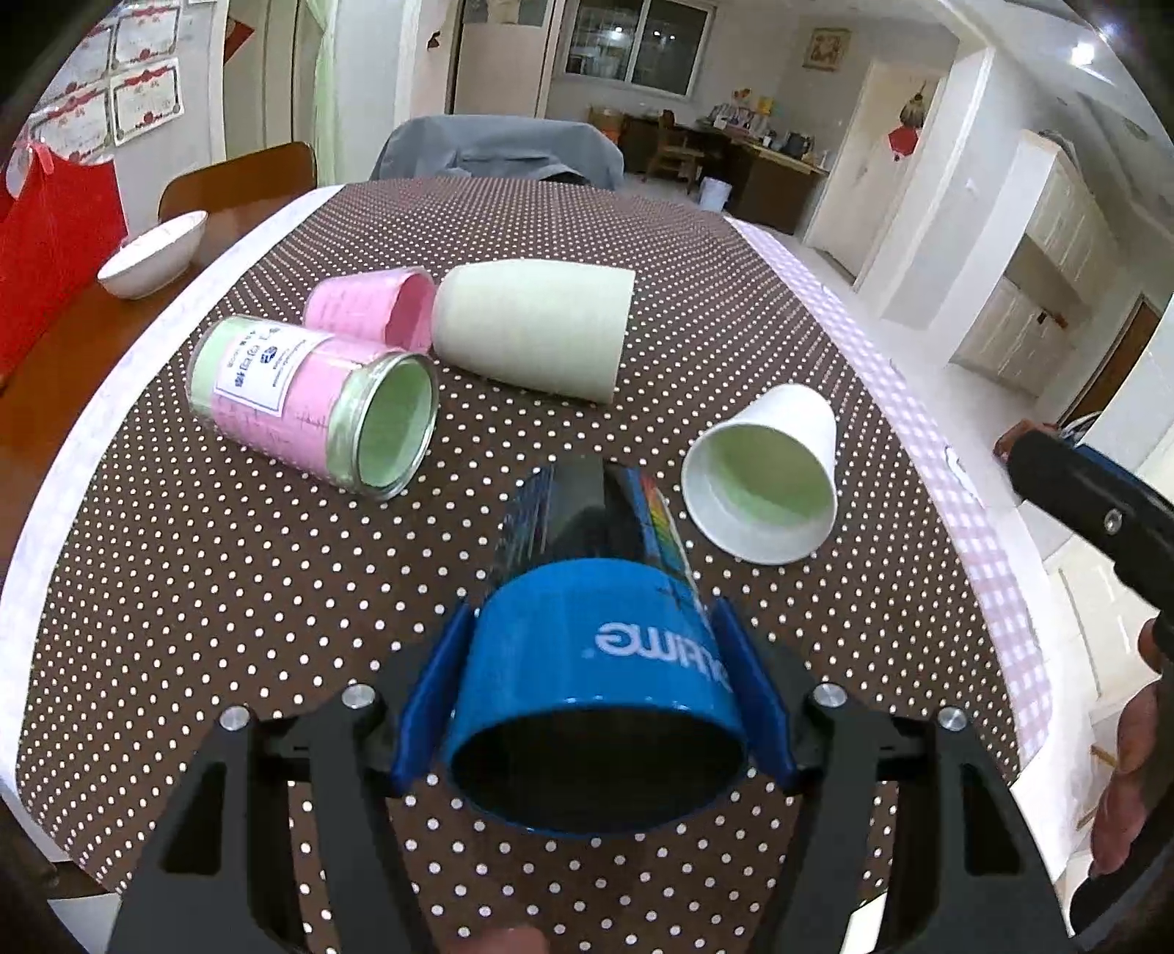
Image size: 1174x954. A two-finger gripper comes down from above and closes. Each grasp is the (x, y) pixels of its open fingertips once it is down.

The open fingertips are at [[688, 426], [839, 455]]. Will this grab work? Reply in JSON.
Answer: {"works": true}

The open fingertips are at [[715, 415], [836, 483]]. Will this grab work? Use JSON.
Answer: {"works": true}

